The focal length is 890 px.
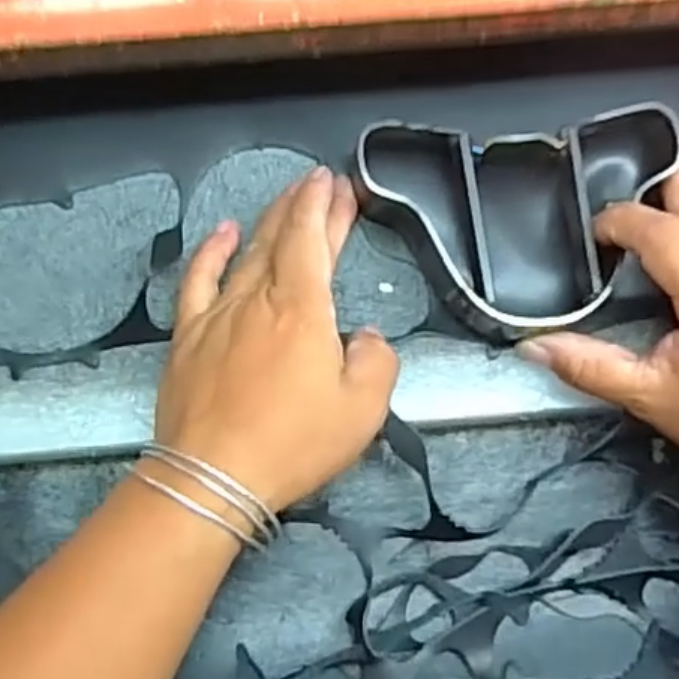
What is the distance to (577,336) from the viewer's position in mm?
397

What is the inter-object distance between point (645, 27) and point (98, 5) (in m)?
0.229

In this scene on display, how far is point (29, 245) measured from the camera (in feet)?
1.326

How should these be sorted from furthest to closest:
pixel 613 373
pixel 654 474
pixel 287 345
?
pixel 654 474 → pixel 613 373 → pixel 287 345

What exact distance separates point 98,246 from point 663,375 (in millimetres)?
253

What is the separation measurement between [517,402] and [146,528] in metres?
0.184

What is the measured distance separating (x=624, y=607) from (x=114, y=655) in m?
0.247

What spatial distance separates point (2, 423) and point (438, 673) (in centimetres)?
22.5

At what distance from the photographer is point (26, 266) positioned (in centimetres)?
40.2

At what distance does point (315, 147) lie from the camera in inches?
16.87

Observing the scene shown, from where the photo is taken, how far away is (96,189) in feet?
1.363

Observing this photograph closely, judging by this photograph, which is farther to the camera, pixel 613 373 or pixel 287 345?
pixel 613 373

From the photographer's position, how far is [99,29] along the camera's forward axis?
0.357m

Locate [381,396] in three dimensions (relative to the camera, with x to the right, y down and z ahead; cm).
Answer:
(1.6, 2.3, 35.5)

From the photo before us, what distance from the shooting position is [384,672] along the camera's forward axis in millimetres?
394

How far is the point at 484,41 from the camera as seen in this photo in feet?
1.303

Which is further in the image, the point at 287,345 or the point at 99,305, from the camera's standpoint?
the point at 99,305

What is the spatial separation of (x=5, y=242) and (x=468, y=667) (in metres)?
0.286

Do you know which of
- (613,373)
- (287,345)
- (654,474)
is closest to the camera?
(287,345)

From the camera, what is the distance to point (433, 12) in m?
0.377

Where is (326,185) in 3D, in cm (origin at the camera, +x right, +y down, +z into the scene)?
(-0.7, -6.6, 39.1)

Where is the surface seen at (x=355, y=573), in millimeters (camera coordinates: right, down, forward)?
(7, 110, 415)

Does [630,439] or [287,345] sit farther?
[630,439]
